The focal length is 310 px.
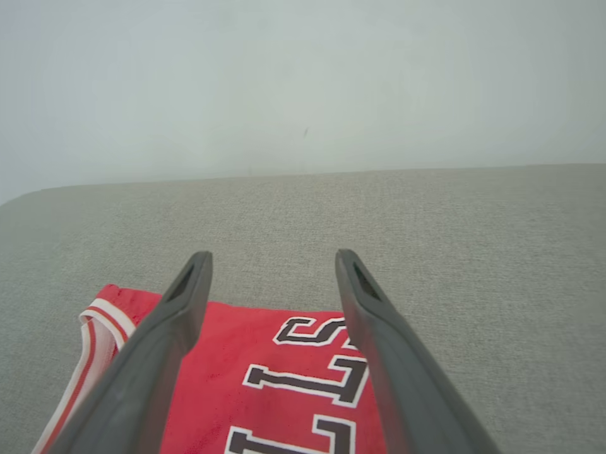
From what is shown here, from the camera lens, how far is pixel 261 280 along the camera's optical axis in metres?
0.262

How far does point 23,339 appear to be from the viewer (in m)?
0.247

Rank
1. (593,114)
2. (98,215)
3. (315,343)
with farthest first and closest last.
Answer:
(593,114), (98,215), (315,343)

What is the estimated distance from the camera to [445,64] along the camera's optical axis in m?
0.441

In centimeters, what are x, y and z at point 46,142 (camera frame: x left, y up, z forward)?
(54.1, 18.1, 62.3)

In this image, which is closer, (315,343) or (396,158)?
(315,343)

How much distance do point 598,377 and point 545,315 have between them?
44 mm

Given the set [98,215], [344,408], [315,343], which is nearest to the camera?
[344,408]

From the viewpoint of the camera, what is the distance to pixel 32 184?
0.702 meters

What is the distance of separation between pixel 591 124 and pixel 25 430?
2.350ft

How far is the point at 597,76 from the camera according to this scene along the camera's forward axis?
0.419 meters

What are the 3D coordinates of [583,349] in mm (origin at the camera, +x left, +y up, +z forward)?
(-170, -74, 186)

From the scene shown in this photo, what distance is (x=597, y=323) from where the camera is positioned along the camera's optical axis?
19.8 centimetres

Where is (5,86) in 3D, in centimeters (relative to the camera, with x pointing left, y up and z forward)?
(57.3, 27.4, 56.1)

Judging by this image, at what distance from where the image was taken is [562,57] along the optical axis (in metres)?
0.413

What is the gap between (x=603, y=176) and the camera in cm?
33.6

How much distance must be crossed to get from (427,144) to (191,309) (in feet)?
1.656

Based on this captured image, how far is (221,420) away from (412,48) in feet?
1.580

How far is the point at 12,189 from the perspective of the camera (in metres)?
0.724

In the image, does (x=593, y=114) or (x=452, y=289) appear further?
(x=593, y=114)

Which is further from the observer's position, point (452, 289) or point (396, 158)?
point (396, 158)

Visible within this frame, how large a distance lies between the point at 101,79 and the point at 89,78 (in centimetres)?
2.3

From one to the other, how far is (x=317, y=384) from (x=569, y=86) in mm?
516
